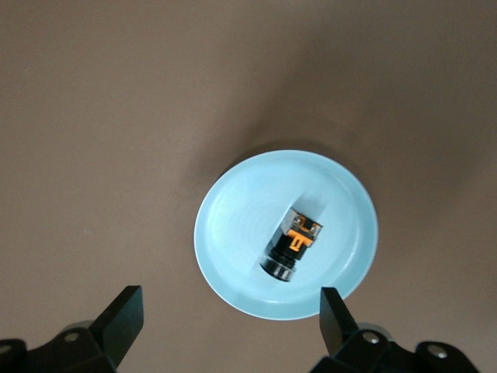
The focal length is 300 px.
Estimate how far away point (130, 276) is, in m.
0.33
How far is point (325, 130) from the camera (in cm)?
29.4
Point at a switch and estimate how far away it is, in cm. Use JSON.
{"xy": [293, 247], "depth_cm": 28.3}
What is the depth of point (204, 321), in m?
0.35
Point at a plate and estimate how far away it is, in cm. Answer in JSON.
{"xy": [233, 233], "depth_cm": 31.4}
